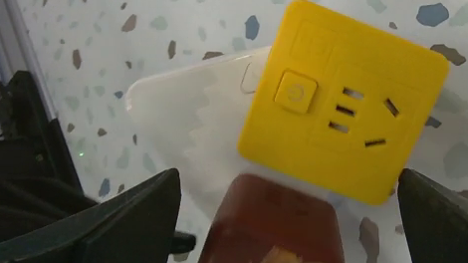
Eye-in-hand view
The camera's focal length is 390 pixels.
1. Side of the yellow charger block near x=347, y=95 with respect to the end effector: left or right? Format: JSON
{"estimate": "right"}
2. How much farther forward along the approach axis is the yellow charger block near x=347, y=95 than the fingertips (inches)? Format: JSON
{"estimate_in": 0.5}
